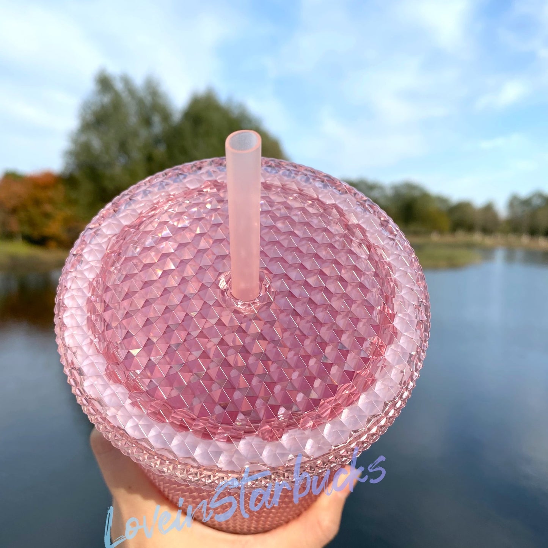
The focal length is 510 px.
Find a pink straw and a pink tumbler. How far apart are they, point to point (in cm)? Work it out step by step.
Pink straw: pixel (244, 211), depth ~ 13.7 cm
Pink tumbler: pixel (241, 328), depth ~ 14.9 cm
Difference in the image plane ~ 3.3 cm
Depth difference = 14.9 - 13.7 = 1.2 cm
Total distance = sqrt(difference in the image plane**2 + depth difference**2) = sqrt(3.3**2 + 1.2**2) = 3.5 cm
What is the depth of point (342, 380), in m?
0.152
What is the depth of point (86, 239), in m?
0.174
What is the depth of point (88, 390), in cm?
15.4
